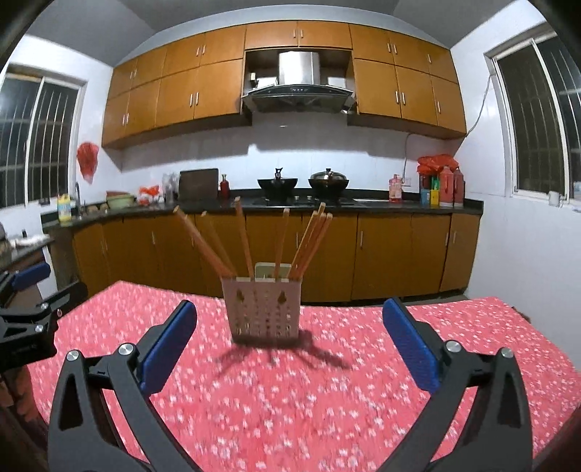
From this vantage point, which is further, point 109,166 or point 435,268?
point 109,166

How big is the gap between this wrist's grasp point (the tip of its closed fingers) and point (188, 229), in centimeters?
22.5

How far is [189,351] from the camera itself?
13.61 inches

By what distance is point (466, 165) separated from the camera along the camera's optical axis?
5.063 ft

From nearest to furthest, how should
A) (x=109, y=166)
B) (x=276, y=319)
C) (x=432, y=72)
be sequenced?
1. (x=276, y=319)
2. (x=432, y=72)
3. (x=109, y=166)

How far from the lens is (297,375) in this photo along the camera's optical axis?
310 millimetres

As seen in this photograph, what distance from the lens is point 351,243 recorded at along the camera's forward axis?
4.958 feet

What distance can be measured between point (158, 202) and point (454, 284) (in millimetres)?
2907

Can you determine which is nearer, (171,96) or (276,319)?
(276,319)

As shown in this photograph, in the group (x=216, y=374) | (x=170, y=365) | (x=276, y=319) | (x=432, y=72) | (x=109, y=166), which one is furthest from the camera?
(x=109, y=166)

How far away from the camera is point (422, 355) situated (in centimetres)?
6.6

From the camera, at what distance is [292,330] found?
0.38 metres

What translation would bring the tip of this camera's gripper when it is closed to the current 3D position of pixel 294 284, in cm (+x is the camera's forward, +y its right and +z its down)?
(21.7, 0.6, 3.9)

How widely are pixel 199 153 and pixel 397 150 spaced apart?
1924 millimetres

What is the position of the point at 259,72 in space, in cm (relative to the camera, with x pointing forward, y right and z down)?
(175.1, -29.9, -159.0)

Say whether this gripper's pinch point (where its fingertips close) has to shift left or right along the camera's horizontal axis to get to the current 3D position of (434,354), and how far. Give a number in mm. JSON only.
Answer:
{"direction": "right", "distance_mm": 52}

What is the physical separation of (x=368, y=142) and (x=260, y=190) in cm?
111.4

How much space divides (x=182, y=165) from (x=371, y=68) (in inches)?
78.38

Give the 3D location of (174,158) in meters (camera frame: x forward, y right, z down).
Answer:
(1.993, -1.195, -0.797)

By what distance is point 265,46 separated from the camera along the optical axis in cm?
138.1

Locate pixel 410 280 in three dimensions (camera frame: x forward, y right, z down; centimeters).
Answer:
(155.4, 94.2, 34.7)

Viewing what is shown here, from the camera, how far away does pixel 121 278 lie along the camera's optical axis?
151.4 cm

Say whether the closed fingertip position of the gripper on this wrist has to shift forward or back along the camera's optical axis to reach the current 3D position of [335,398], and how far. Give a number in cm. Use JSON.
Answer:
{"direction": "forward", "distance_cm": 12.9}

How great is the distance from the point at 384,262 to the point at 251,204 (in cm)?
105.7

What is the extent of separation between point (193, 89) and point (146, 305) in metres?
1.81

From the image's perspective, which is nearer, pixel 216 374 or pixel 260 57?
pixel 216 374

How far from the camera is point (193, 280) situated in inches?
64.13
